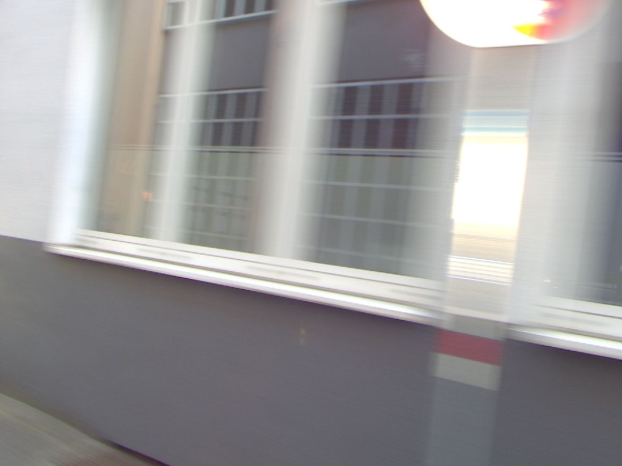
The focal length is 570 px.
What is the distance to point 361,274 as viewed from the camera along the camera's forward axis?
2.94 m

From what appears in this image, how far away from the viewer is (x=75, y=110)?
4141 mm

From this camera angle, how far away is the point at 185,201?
3630 mm

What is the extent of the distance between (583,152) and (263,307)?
1706mm

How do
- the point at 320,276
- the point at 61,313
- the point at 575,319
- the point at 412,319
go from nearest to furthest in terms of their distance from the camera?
the point at 575,319 < the point at 412,319 < the point at 320,276 < the point at 61,313

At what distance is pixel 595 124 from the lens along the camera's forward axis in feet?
7.91

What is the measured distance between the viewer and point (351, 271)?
2964 mm

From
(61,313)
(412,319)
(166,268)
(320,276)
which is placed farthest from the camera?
(61,313)

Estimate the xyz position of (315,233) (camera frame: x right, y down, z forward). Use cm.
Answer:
(3, 0, 312)

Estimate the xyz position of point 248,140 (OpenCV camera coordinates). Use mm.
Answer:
(-818, -1161, 7529)

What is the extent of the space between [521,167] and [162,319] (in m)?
2.21

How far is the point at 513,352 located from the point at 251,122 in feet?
19.0

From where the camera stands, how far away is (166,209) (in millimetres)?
3737

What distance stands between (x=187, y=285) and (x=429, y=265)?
147 centimetres

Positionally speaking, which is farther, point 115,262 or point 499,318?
point 115,262

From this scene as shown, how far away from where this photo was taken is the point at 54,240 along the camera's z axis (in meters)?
4.09

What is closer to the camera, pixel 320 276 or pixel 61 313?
pixel 320 276

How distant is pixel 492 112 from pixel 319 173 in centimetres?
106

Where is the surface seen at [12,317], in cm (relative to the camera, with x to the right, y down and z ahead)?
(-223, 61, 427)

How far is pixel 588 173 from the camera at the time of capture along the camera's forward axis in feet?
7.88

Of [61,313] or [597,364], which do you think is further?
[61,313]

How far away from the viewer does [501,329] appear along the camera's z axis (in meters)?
2.36

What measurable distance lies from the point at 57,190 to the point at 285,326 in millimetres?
2172
